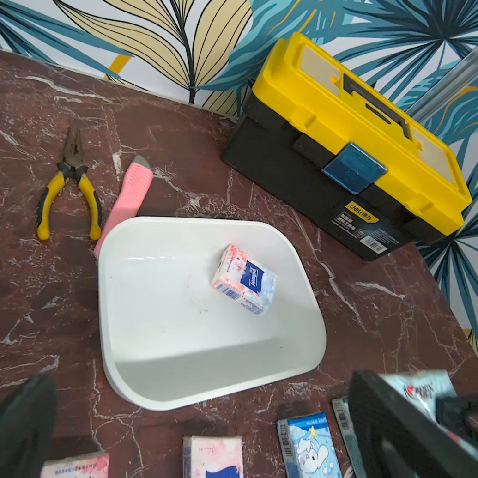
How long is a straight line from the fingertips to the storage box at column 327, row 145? 400 millimetres
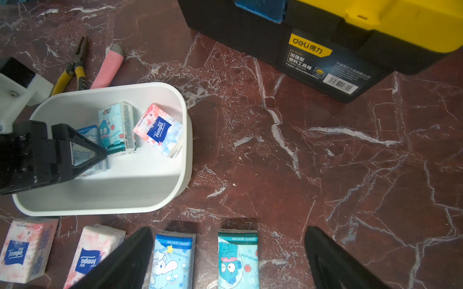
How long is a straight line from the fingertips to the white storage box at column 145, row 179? 219 millimetres
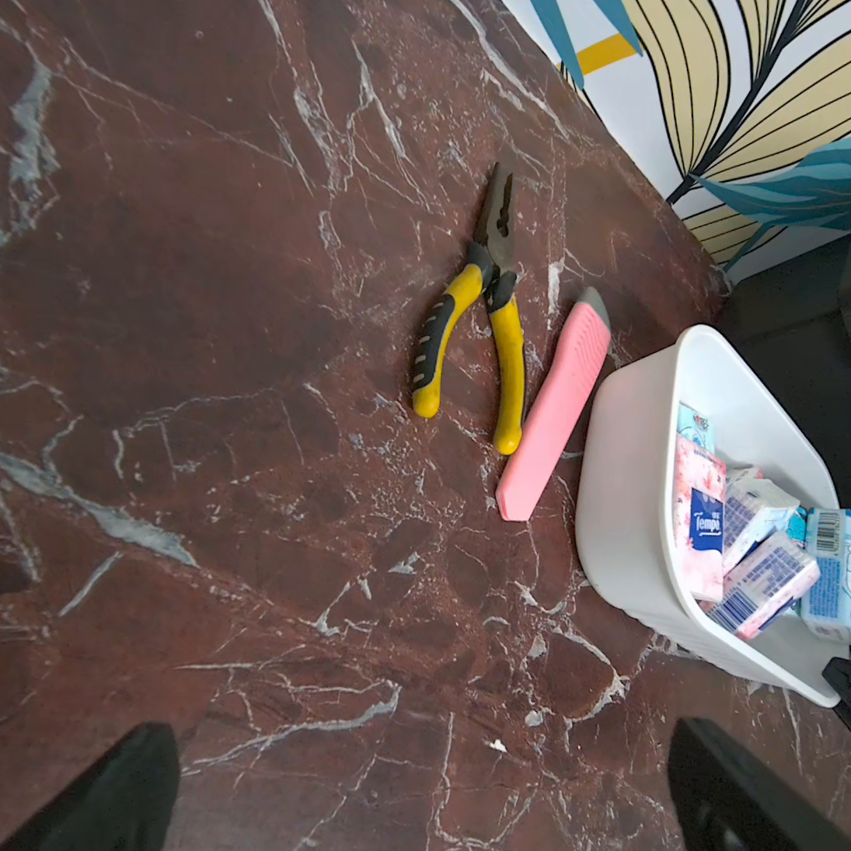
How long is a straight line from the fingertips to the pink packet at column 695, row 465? 234 millimetres
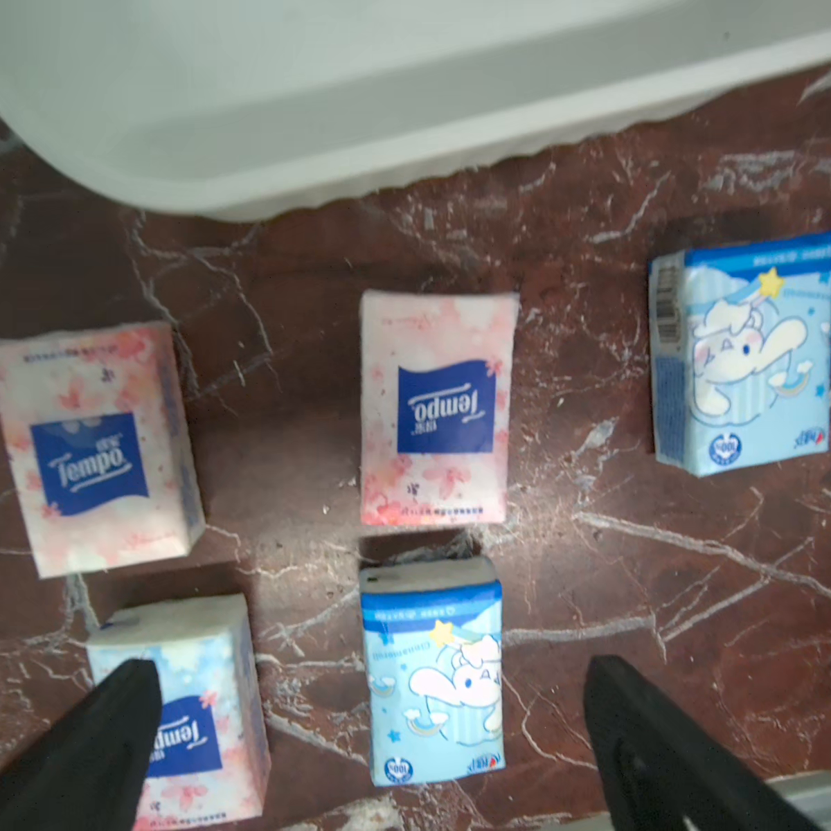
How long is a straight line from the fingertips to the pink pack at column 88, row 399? 118 millimetres
